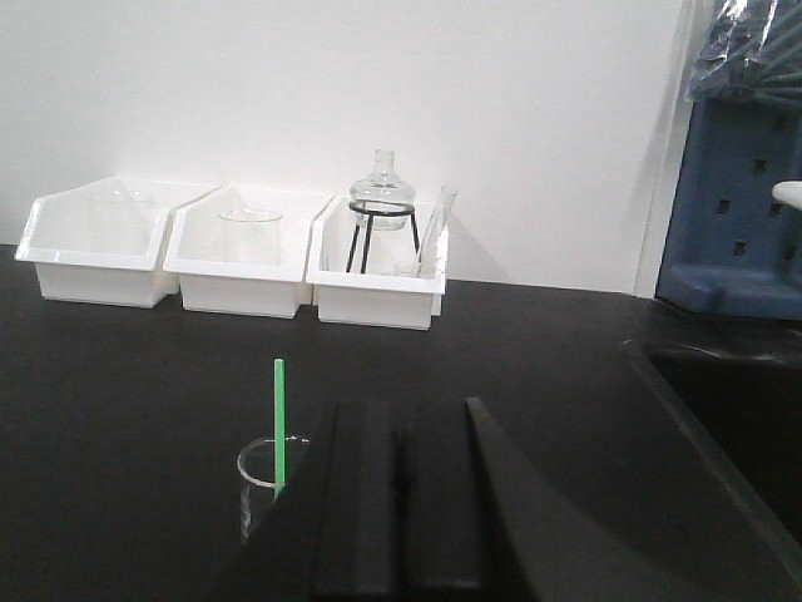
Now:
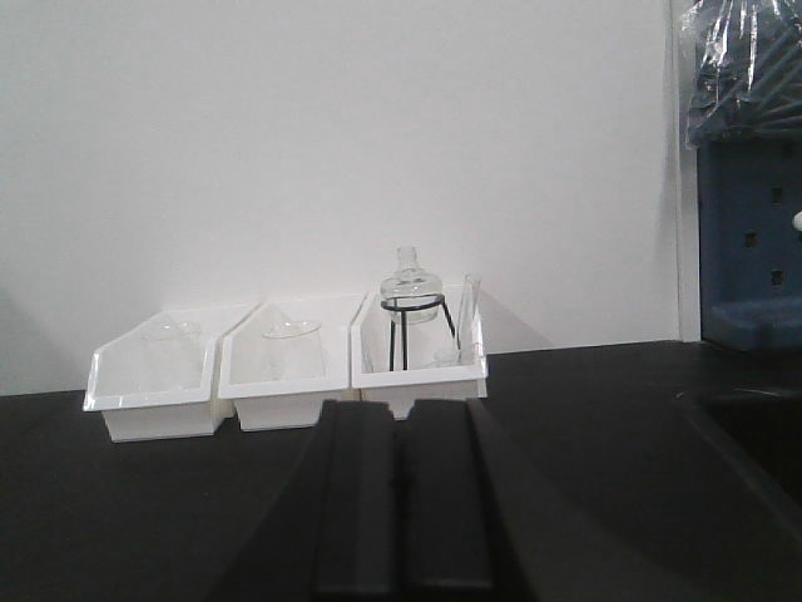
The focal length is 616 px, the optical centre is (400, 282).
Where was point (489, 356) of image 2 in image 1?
[449, 280]
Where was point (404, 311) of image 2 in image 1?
[371, 215]
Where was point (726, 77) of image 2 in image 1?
[740, 32]
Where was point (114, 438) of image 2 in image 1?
[45, 294]
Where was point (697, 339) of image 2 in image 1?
[650, 296]
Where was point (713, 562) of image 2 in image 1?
[637, 491]
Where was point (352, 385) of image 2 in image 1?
[306, 280]
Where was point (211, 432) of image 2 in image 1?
[150, 305]
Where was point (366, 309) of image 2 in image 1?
[333, 207]
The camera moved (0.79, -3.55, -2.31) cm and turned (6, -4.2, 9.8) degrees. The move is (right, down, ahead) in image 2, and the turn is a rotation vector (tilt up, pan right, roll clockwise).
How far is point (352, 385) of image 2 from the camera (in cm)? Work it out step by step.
In image 1: (306, 280)
Lens distortion: small
With the camera's turn undone = (306, 280) rotated by (-6, 4.2, -9.8) degrees = (358, 356)
Disparity in y = 356 - 385 = -29 px
Pixels from centre = 356 - 282 = 74 px
Depth = (focal length * move down - pixels from centre * move ahead) / disparity = (616 * (-3.55) - 74 * (-2.31)) / (-29) = (-2186.8 - (-170.94)) / (-29) = -2015.86 / (-29) = 69.5 cm
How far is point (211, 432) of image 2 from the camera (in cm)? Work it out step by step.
In image 1: (150, 305)
Lens distortion: small
With the camera's turn undone = (150, 305) rotated by (-6, 4.2, -9.8) degrees = (211, 406)
Disparity in y = 406 - 432 = -26 px
Pixels from centre = 406 - 282 = 124 px
Depth = (focal length * move down - pixels from centre * move ahead) / disparity = (616 * (-3.55) - 124 * (-2.31)) / (-26) = (-2186.8 - (-286.44)) / (-26) = -1900.36 / (-26) = 73.1 cm
